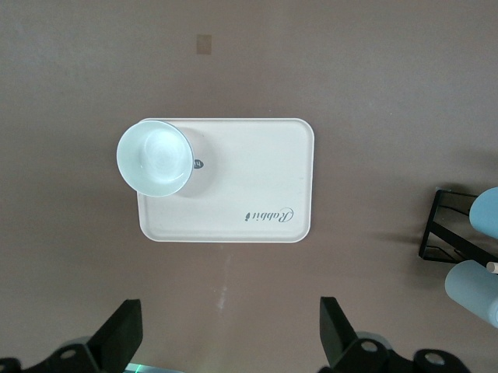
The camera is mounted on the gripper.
[request] How do I reposition the tool tip sideways and up or down so it's aimed at the light blue cup at pixel [154, 155]? Measure in millimetres. No need to be exact.
[reply] 152 mm to the left, 91 mm up
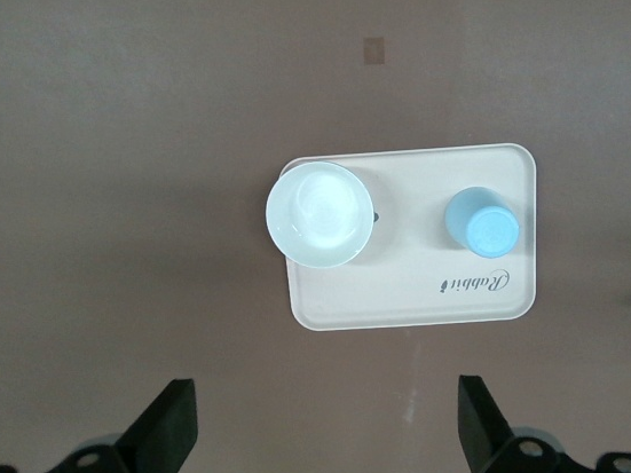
[request] How do I reposition the tool tip sideways and up or down so it's aimed at the light blue cup at pixel [480, 221]? Measure in millimetres. No need to be exact.
[reply] 135 mm to the right, 33 mm up
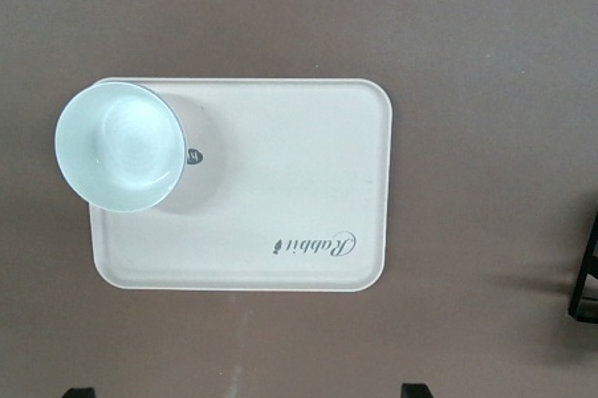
[request] How do I reposition the tool tip sideways and up or down so it's aimed at the light blue cup at pixel [118, 134]? Measure in millimetres. No need to be exact.
[reply] 151 mm to the left, 97 mm up
